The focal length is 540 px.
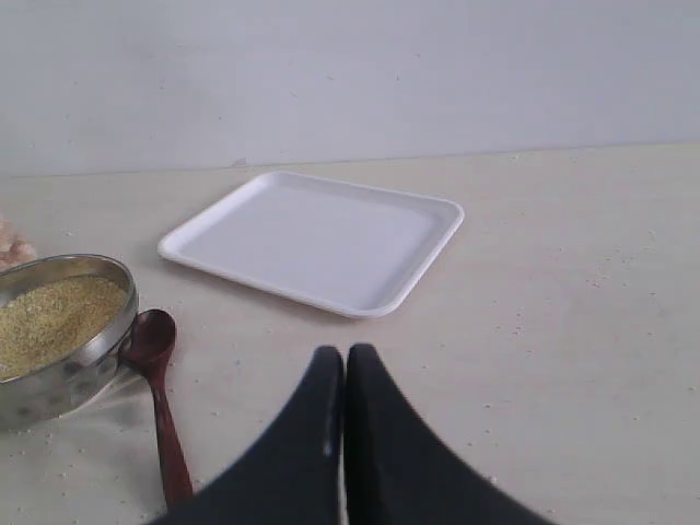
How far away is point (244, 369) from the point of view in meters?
0.392

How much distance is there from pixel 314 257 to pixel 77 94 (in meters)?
0.397

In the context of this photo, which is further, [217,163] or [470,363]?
[217,163]

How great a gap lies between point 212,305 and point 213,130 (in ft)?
0.982

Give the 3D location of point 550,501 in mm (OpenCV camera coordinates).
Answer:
(107, 139, 288)

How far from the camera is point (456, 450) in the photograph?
319 mm

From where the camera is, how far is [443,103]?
2.083ft

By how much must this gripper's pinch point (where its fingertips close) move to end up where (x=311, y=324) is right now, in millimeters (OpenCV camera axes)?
(-29, 35, 307)

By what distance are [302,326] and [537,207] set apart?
0.904 feet

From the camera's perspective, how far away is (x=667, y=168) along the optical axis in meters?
0.586

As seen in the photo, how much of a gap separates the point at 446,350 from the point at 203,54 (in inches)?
17.60

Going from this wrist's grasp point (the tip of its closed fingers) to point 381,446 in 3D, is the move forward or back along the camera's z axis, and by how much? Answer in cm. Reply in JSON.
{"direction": "back", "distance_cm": 4.2}

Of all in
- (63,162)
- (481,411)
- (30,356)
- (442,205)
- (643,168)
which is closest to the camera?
(481,411)

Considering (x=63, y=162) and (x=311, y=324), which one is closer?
(x=311, y=324)

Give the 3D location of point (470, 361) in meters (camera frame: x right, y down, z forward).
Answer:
(0.086, 0.085, 0.377)

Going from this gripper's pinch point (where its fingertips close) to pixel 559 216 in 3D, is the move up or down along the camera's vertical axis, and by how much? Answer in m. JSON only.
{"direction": "up", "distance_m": 0.055}

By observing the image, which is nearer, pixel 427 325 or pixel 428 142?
pixel 427 325

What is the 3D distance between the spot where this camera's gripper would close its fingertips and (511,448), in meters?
0.237

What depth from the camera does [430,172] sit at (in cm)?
63.8

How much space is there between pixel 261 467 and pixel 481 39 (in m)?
0.595

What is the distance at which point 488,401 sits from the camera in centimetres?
34.6

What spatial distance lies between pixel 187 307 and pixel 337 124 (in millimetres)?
310

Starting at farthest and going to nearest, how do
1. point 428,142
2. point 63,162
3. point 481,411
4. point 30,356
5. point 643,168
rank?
point 63,162, point 428,142, point 643,168, point 30,356, point 481,411

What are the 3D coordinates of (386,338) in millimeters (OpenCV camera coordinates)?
(29, 74, 405)

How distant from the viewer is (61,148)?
0.716 meters

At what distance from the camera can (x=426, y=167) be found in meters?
0.648

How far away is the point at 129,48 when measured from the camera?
0.631 m
